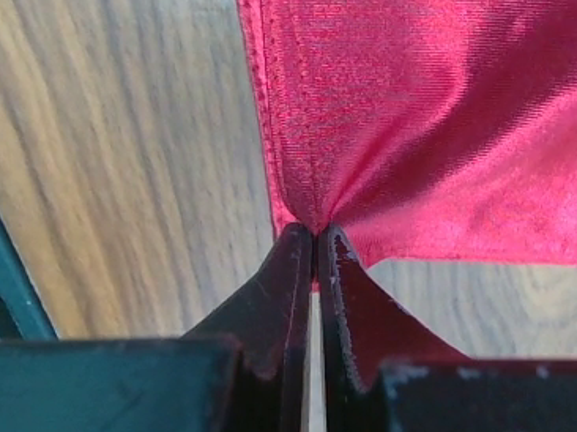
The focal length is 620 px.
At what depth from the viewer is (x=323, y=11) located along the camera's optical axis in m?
0.136

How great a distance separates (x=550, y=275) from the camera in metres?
0.181

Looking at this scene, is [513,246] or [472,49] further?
[513,246]

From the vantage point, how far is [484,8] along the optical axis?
0.435 ft

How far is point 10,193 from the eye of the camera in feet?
0.617

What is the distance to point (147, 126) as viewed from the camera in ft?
0.539

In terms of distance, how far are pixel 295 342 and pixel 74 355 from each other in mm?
47

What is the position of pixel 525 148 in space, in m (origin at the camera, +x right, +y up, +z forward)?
(0.059, 0.017, 0.151)

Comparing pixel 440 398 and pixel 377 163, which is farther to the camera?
pixel 377 163

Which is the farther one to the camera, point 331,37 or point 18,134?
point 18,134

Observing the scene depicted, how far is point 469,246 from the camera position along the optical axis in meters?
0.177

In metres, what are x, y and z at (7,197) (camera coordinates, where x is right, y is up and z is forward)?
(-0.084, 0.006, 0.189)

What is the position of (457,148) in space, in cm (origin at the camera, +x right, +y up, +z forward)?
(4.2, 1.7, 15.2)

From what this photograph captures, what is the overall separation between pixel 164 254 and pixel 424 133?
0.091 m

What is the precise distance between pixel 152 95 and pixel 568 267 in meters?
0.126

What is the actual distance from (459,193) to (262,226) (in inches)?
2.26

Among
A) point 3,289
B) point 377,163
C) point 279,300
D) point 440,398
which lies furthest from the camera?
point 3,289

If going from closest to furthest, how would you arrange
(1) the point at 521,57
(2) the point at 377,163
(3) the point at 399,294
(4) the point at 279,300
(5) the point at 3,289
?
(4) the point at 279,300
(1) the point at 521,57
(2) the point at 377,163
(3) the point at 399,294
(5) the point at 3,289

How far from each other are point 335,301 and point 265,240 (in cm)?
9.3

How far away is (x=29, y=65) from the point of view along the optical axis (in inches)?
6.16

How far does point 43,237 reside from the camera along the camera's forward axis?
199mm

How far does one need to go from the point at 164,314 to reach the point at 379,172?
0.098 meters

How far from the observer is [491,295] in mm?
190
